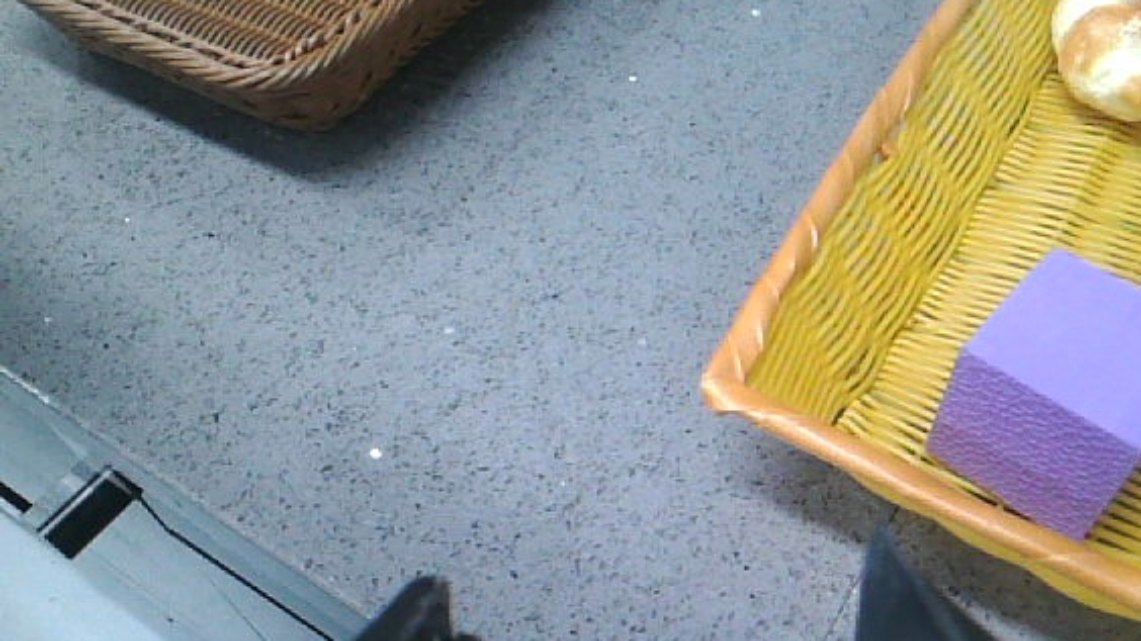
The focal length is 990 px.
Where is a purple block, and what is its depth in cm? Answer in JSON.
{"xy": [1067, 383], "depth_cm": 30.2}
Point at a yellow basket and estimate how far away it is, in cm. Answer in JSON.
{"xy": [974, 170], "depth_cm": 43.2}
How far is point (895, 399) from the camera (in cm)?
37.0
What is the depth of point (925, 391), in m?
0.371
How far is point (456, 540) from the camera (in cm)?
35.4
